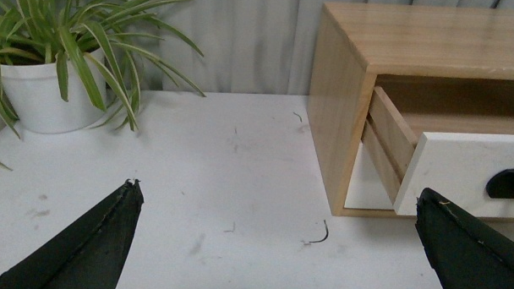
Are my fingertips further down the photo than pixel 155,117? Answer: yes
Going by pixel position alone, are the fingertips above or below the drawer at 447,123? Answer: below
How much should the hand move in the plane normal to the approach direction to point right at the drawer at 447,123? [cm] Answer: right 23 / down 14
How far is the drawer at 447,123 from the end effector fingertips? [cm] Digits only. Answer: 37
